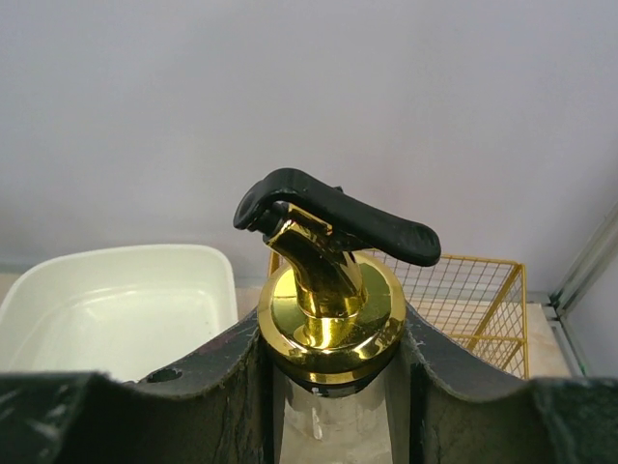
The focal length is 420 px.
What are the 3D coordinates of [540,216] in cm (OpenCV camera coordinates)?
(35.1, -2.4, 60.1)

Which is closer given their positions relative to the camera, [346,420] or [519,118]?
[346,420]

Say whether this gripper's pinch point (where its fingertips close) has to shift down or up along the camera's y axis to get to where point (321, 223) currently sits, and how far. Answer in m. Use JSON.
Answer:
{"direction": "up", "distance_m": 0.023}

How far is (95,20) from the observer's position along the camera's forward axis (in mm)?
457

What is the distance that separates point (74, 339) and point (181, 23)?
1.417ft

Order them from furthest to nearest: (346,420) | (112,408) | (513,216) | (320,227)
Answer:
(513,216) → (346,420) → (320,227) → (112,408)

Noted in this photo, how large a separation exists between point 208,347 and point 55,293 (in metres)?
0.602

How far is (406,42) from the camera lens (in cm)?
45.0

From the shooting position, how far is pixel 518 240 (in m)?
0.635

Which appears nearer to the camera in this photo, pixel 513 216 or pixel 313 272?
pixel 313 272

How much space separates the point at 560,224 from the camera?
2.004 ft

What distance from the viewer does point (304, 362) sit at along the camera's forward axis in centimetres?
9.4

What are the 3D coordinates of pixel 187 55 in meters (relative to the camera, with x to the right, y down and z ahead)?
(-0.133, -0.195, 0.475)

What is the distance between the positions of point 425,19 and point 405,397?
17.52 inches

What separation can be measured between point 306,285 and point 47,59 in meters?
0.530

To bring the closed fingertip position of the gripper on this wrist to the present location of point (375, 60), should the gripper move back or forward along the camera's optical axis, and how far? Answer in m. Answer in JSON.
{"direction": "forward", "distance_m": 0.316}

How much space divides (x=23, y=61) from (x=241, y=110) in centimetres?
24.0

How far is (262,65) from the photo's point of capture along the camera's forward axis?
477mm

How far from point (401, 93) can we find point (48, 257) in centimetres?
60.1

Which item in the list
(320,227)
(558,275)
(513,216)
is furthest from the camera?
(558,275)

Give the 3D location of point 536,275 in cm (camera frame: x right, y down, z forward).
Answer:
(39.3, 7.6, 68.6)

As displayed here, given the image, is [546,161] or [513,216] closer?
[546,161]

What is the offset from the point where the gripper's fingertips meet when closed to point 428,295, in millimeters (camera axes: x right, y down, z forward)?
(189, 84, 530)

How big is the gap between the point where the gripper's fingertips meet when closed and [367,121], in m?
0.404

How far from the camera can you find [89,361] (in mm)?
572

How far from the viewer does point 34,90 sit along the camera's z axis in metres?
0.514

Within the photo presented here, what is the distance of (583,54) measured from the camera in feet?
1.459
